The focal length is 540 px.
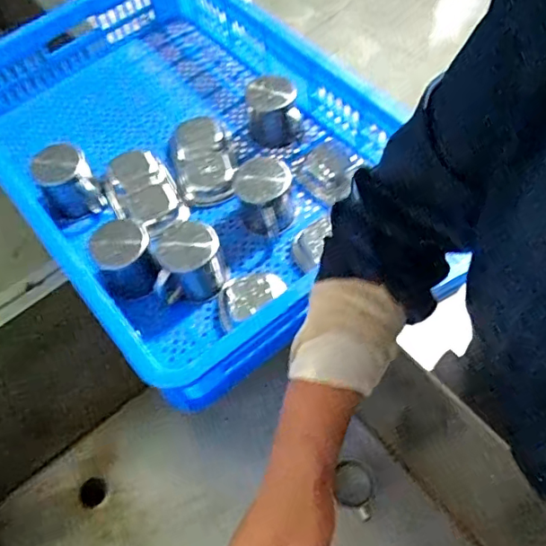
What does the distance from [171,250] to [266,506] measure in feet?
1.022

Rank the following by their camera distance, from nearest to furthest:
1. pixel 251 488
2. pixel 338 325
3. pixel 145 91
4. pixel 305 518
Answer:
pixel 305 518
pixel 338 325
pixel 145 91
pixel 251 488

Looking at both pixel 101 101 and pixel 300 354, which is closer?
pixel 300 354

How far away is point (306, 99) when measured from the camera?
73.0cm

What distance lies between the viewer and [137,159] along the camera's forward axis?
737 mm

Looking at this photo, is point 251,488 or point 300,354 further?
point 251,488

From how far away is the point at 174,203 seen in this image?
27.14 inches

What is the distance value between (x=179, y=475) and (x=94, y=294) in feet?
1.678

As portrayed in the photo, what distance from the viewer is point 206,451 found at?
3.138 feet

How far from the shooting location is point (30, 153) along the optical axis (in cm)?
76.3

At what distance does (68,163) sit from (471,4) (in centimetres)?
190.2

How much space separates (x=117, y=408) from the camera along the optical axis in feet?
3.220

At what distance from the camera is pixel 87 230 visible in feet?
2.316

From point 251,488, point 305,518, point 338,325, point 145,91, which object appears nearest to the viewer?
point 305,518

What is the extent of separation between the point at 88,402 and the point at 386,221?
72.9 cm

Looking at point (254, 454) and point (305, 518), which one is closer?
point (305, 518)

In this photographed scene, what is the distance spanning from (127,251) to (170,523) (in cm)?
51.6

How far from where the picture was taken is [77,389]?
0.922 meters

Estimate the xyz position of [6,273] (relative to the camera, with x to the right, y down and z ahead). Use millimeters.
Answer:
(-557, 1, 1138)

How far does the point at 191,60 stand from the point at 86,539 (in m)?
0.787

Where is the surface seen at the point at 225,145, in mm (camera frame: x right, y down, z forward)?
(-64, -174, 739)

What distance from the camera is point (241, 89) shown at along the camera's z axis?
805 mm

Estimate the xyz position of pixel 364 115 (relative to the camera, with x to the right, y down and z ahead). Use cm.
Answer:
(11.2, -19.4, 67.1)
